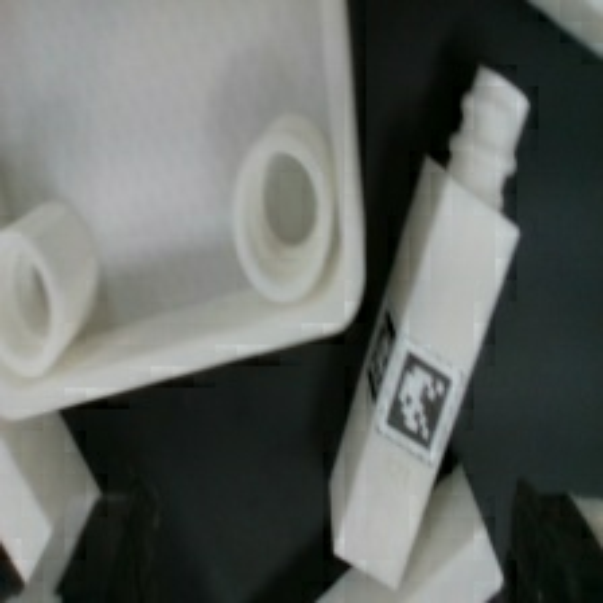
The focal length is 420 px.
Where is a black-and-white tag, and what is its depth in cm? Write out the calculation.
Position in the image: (418, 397)
Edges: (381, 387), (455, 412)
Span in pixels = sqrt((455 - 381)^2 + (412 - 387)^2) = 78 px
Physical span ≈ 3.0 cm
Distance = focal length * physical span / span in pixels = 420 * 3.0 / 78 = 16.2 cm
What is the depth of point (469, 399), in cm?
20.4
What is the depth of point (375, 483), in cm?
17.6
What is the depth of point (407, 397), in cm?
17.0
